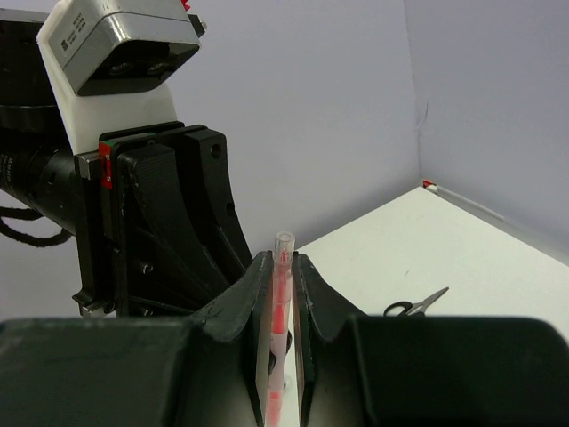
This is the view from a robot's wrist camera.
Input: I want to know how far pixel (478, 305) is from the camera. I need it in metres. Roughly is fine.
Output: Pixel (478, 305) sits about 0.52 metres away.
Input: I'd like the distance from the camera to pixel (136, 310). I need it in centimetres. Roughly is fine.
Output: Roughly 18 centimetres.
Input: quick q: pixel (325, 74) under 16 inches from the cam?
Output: No
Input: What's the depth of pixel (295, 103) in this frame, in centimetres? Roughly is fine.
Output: 64 centimetres from the camera.
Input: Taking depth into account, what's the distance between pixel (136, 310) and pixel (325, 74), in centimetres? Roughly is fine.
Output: 57 centimetres or so.
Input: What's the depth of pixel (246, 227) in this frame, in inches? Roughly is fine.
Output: Roughly 28 inches from the viewpoint.
